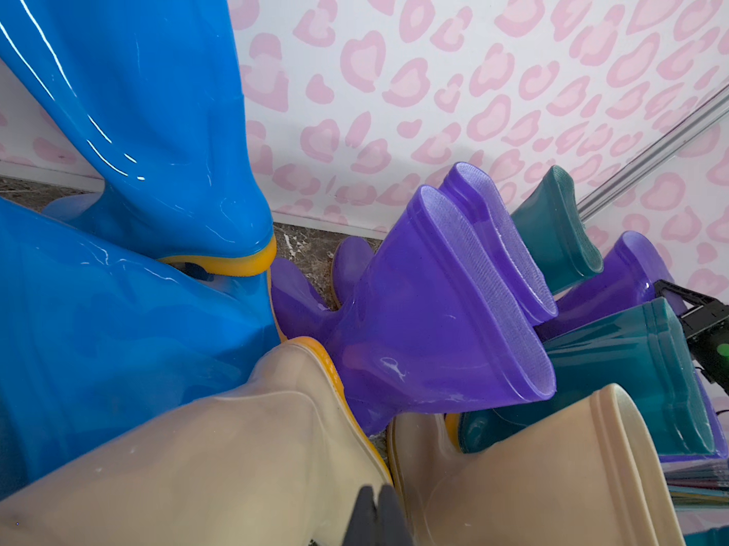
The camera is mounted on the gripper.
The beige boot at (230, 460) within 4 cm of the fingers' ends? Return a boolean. False
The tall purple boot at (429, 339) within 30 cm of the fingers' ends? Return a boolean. True
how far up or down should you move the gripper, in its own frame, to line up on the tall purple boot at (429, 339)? 5.5 cm down
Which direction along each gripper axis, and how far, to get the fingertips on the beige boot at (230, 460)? 6.9 cm left, 4.7 cm down, 5.3 cm forward
